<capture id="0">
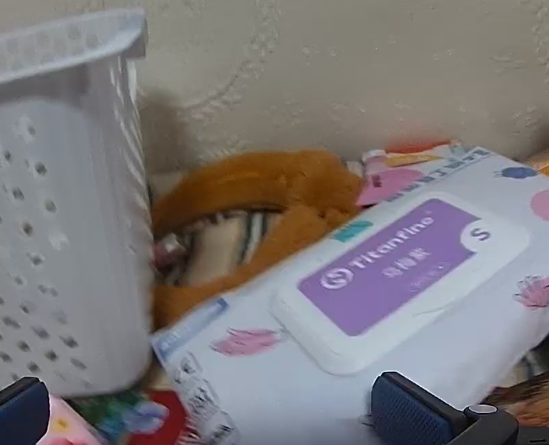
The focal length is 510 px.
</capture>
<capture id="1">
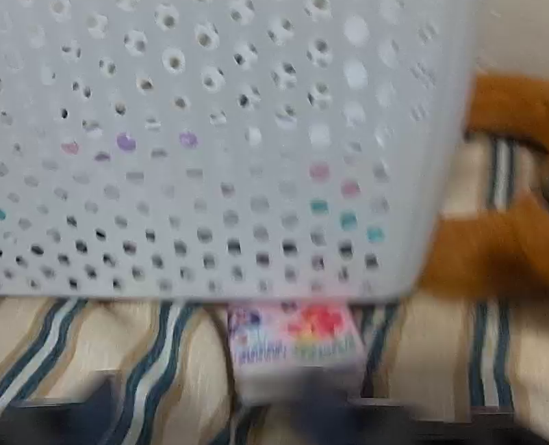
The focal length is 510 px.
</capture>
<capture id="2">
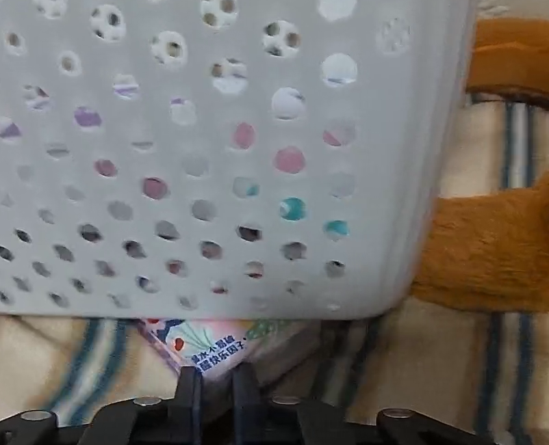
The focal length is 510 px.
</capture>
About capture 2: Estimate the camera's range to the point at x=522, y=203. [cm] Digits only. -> 19.7
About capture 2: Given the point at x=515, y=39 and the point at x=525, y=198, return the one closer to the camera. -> point at x=525, y=198
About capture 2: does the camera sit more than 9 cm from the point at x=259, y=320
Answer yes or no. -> Yes.
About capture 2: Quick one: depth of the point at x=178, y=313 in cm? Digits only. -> 17.4
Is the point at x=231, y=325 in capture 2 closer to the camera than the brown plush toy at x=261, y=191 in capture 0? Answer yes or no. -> Yes.
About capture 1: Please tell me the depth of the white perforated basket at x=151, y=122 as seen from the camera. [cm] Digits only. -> 18.4
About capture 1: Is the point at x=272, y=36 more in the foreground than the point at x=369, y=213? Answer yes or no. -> Yes.
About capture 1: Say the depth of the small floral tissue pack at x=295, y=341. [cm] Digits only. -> 23.2
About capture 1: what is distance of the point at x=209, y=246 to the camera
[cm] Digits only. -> 22.6
